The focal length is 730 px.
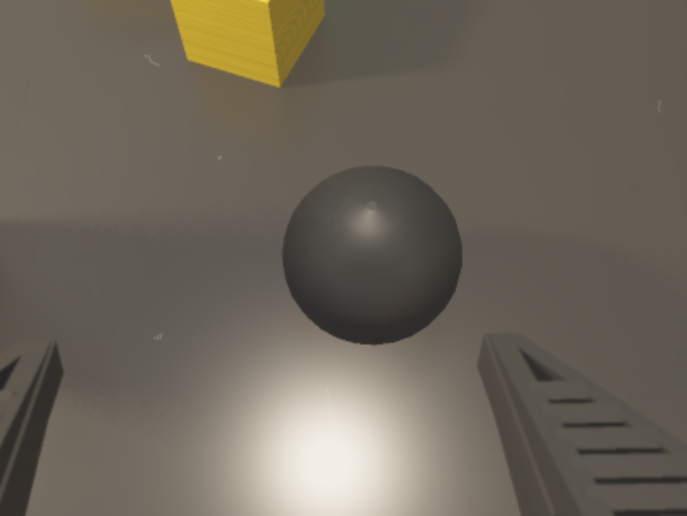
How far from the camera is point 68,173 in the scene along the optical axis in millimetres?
340

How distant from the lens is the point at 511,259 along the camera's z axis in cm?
31.0

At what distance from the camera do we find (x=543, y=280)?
305 mm

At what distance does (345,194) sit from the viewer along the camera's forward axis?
250 millimetres

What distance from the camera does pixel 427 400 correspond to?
281 millimetres

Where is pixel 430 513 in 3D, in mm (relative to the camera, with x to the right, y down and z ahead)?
(31, 91, 260)

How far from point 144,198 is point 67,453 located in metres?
0.120

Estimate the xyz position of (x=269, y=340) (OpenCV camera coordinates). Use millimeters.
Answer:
(-30, 34, 295)

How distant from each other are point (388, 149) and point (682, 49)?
152 mm

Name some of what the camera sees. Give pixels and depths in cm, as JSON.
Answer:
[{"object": "block", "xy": [248, 21], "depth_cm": 33.1}, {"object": "ball", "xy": [372, 254], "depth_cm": 24.1}]

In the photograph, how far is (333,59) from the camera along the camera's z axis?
370 mm

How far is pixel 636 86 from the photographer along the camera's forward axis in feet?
1.164

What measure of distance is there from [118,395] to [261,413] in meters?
0.058

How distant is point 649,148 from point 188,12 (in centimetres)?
22.0

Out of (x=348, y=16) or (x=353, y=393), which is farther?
(x=348, y=16)

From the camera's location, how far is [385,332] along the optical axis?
256mm
